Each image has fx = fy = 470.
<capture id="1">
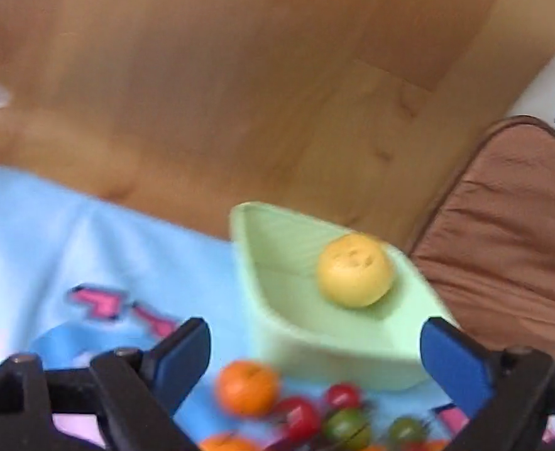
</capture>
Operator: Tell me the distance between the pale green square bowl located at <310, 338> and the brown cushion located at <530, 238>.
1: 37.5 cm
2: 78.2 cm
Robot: 1
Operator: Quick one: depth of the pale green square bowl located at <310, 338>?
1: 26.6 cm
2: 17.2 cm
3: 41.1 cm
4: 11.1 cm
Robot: 1
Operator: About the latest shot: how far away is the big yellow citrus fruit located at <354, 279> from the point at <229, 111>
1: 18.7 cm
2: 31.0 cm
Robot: 1
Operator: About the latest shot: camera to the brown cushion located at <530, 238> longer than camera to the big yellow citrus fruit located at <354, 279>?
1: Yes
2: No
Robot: 1
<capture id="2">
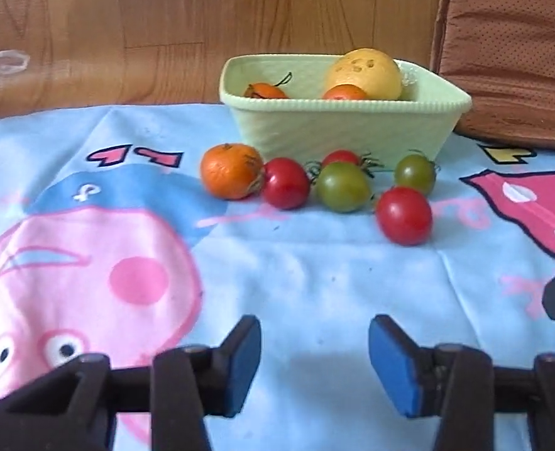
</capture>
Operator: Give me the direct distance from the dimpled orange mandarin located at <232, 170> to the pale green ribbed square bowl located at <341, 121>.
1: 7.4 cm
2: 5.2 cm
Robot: 1
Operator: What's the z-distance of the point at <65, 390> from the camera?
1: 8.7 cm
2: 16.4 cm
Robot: 1
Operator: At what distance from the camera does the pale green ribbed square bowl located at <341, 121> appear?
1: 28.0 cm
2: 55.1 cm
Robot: 1
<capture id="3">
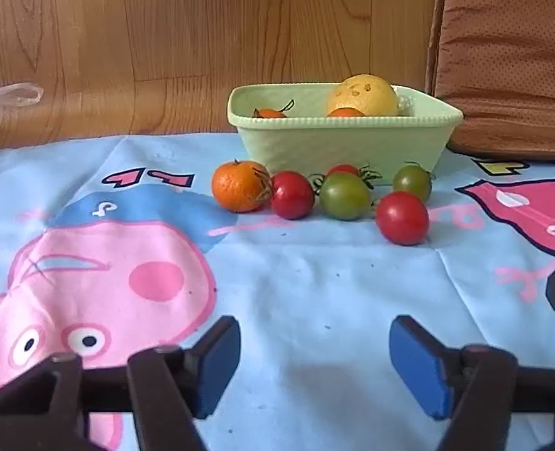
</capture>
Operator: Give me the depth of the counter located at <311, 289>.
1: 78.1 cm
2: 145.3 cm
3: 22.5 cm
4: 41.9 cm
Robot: 3
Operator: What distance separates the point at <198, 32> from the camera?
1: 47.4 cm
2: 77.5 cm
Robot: 1
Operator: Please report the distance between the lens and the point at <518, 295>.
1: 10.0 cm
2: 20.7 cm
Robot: 2
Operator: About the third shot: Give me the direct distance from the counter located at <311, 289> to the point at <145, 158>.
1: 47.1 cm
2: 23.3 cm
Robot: 2
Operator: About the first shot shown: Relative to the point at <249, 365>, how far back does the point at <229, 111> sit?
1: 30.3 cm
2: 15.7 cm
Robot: 2
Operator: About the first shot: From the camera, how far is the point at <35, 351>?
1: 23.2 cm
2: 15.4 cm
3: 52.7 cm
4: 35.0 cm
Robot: 1
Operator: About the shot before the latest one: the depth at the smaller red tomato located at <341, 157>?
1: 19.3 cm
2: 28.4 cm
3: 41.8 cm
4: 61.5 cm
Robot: 2
